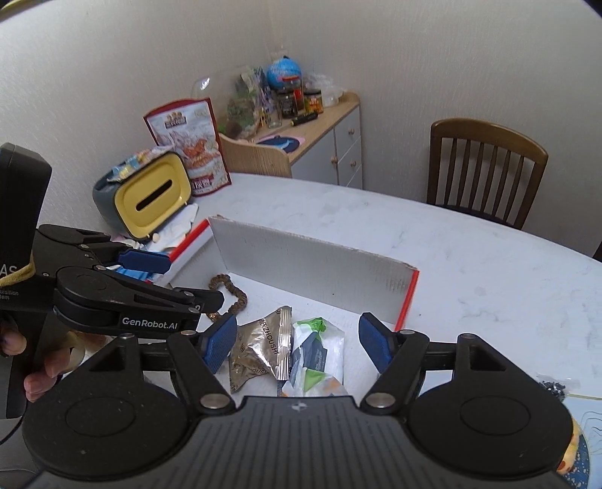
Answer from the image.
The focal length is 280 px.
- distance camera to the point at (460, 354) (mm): 72
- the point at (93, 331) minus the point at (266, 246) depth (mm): -244
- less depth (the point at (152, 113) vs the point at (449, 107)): point at (152, 113)
